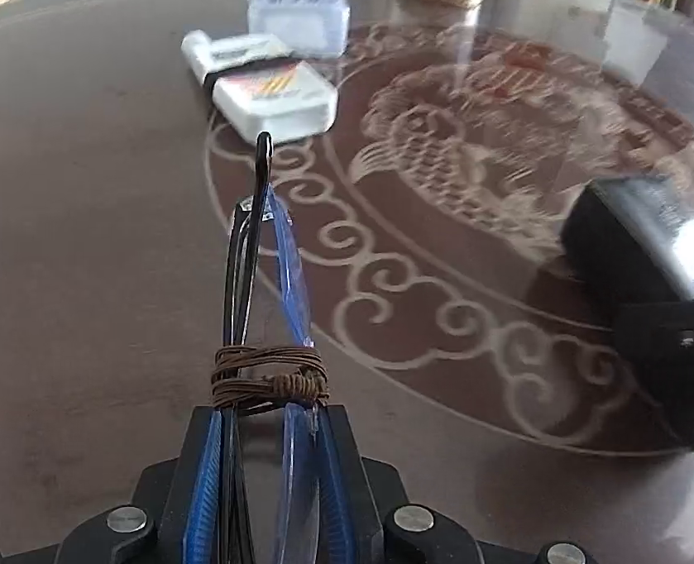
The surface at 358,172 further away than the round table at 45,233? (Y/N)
Y
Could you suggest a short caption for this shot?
Gripper holding a tied bundle over an ornate table
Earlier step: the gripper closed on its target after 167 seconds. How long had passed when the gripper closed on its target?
The gripper closed on its target after 167 seconds.
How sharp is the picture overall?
Somewhat soft, with blur towards the edges
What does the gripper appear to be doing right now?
It appears to be holding a bundle of thin items bound together, above a decorated tabletop.
